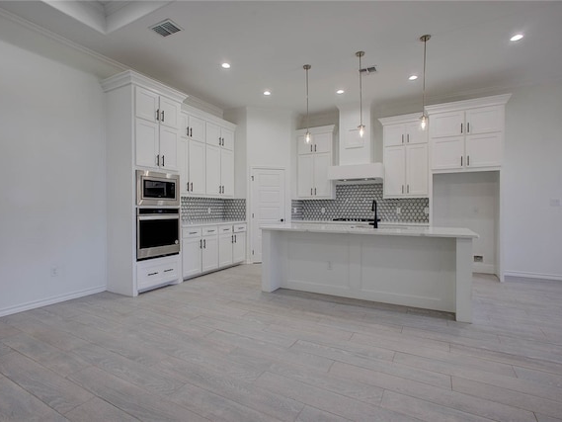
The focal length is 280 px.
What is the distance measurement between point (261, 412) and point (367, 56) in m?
4.31

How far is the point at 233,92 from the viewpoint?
5239mm

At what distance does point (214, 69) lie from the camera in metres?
4.37

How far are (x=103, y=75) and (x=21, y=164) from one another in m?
1.65

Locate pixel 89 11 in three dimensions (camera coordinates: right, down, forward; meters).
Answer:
(-2.19, -2.28, 3.18)

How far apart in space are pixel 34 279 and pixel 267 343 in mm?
2861

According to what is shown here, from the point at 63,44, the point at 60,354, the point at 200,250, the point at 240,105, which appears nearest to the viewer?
the point at 60,354

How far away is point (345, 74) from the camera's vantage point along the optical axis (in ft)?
15.0

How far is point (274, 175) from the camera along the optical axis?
6.13m

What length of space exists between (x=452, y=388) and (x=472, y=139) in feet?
14.1

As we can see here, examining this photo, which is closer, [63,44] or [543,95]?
[63,44]

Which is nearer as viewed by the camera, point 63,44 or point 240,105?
point 63,44

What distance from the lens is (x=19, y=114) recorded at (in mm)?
3058

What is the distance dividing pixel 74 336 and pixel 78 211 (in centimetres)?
173

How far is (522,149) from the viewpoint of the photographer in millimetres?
4951

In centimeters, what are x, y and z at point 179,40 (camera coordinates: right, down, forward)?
(-129, -215, 355)

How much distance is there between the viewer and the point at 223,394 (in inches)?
69.7

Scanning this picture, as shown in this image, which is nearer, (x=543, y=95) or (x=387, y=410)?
(x=387, y=410)

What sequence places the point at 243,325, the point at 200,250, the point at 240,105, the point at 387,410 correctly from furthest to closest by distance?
the point at 240,105, the point at 200,250, the point at 243,325, the point at 387,410

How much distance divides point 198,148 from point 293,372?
4.11 meters

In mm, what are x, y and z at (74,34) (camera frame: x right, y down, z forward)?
(-2468, -2111, 3319)

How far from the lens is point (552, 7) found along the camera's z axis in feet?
10.1

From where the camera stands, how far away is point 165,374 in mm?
1975
